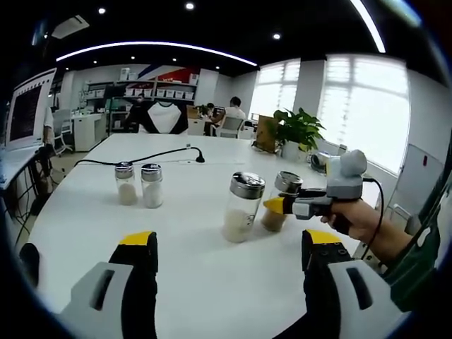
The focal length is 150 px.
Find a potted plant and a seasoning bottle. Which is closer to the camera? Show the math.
Potted plant: at (297, 132), depth ≈ 86.3 cm
Seasoning bottle: at (247, 187), depth ≈ 20.7 cm
Comparison: 20.7 < 86.3
Closer: seasoning bottle
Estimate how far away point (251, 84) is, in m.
4.111
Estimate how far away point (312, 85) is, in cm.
221.4
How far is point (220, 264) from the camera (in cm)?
19.4
